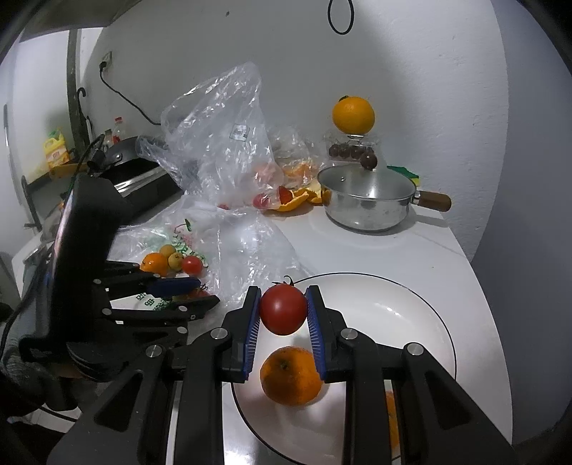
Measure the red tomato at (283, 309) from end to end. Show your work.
True size ≈ 2.6 cm
Edge pixels: (267, 289), (299, 328)
Size in the image = √((299 - 267)² + (328 - 289)²) = 50 px
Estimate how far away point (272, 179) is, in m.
0.376
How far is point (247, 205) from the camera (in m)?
0.376
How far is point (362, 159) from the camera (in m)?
0.321
